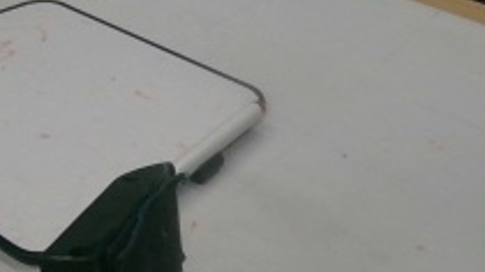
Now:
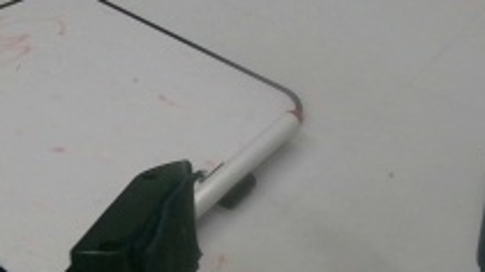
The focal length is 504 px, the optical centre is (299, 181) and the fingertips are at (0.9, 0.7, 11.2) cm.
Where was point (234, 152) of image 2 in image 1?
[203, 136]
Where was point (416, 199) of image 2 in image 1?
[369, 176]
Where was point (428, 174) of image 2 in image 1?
[380, 156]
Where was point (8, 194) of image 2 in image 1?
out of view
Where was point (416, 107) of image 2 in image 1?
[369, 101]
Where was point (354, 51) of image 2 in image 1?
[312, 55]
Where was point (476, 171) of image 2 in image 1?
[425, 156]
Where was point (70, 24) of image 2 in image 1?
[51, 31]
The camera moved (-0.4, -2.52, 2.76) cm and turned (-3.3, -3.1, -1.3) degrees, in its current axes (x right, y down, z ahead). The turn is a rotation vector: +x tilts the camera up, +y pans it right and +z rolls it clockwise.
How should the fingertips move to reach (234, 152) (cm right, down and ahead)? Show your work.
In image 1: (203, 136)
Lens distortion: small
With the camera's turn undone = (203, 136) rotated by (3.3, 3.1, 1.3) degrees = (232, 105)
Parallax in y = 105 − 152 = -47 px
Pixels from centre = 105 − 181 = -76 px
Depth = (focal length × move down − pixels from centre × move ahead) / parallax = (504 × (-2.52) − (-76) × 2.76) / (-47) = (-1270.08 − (-209.76)) / (-47) = -1060.32 / (-47) = 22.6 cm
Right of the camera = (x − centre x) × depth / focal length = (234 − 299) × 22.6 / 504 = -2.9 cm
Down from the camera = (y − centre y) × depth / focal length = (152 − 181) × 22.6 / 504 = -1.3 cm
Offset = (right, down, depth) − fingertips = (-2.9, -1.3, 22.6) − (0.9, 0.7, 11.2) = (-3.8, -2.0, 11.4) cm
Would closing now pinch that exact spot? no
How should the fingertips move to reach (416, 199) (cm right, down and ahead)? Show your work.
In image 1: (369, 176)
Lens distortion: small
With the camera's turn undone = (369, 176) rotated by (3.3, 3.1, 1.3) degrees = (398, 149)
Parallax in y = 149 − 199 = -50 px
Pixels from centre = 149 − 181 = -32 px
Depth = (focal length × move down − pixels from centre × move ahead) / parallax = (504 × (-2.52) − (-32) × 2.76) / (-50) = (-1270.08 − (-88.32)) / (-50) = -1181.76 / (-50) = 23.6 cm
Right of the camera = (x − centre x) × depth / focal length = (416 − 299) × 23.6 / 504 = 5.5 cm
Down from the camera = (y − centre y) × depth / focal length = (199 − 181) × 23.6 / 504 = 0.8 cm
Offset = (right, down, depth) − fingertips = (5.5, 0.8, 23.6) − (0.9, 0.7, 11.2) = (4.6, 0.1, 12.4) cm
Would closing now pinch that exact spot? no
